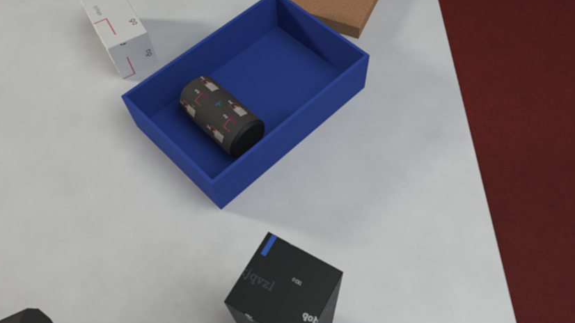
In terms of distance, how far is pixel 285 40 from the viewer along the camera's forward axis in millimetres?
824

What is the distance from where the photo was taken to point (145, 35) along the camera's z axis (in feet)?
2.474

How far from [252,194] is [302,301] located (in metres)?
0.300

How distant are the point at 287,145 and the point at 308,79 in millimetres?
141

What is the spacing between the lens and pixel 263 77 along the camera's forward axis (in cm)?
78.5

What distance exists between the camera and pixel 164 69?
70.8 centimetres

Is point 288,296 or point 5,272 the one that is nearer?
point 288,296

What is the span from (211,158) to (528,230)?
3.353ft

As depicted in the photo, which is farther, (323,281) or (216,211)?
(216,211)

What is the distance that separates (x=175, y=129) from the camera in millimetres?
741

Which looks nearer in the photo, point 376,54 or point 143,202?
point 143,202

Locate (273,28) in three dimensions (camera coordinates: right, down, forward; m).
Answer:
(-0.025, -0.229, 0.836)

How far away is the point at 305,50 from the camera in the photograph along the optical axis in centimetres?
81.1

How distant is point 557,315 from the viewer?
4.028 ft

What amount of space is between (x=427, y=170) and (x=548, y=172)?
935 millimetres

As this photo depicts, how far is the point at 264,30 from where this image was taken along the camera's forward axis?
2.703 feet

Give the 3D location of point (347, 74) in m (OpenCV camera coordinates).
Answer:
(0.086, -0.125, 0.693)

